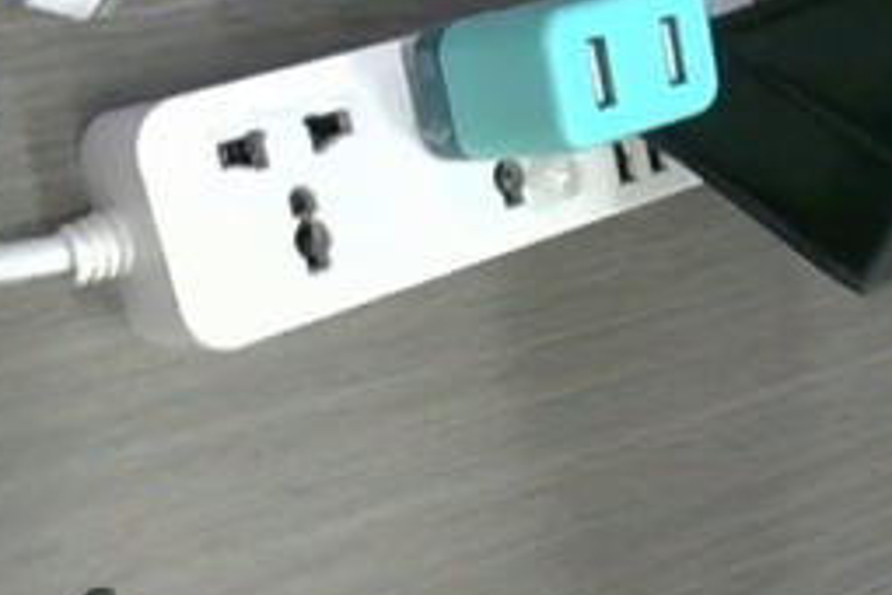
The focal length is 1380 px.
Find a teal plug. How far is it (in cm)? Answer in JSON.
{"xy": [582, 71], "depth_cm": 24.4}
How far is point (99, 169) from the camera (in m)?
0.269
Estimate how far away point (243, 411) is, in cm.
30.3
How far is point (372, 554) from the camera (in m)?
0.325
